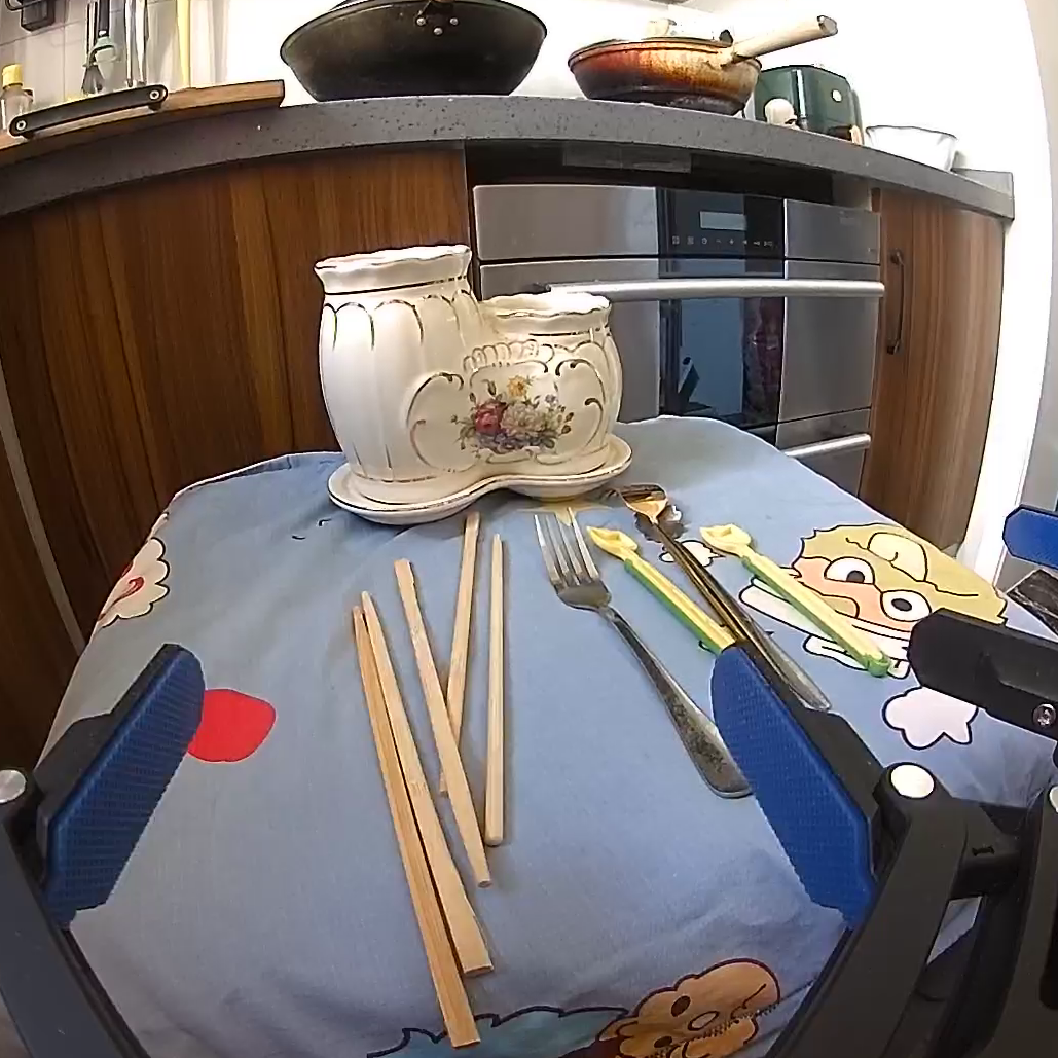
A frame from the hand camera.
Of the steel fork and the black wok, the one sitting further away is the black wok.
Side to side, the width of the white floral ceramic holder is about 16.4 centimetres.
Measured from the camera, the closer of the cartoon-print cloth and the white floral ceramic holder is the cartoon-print cloth.
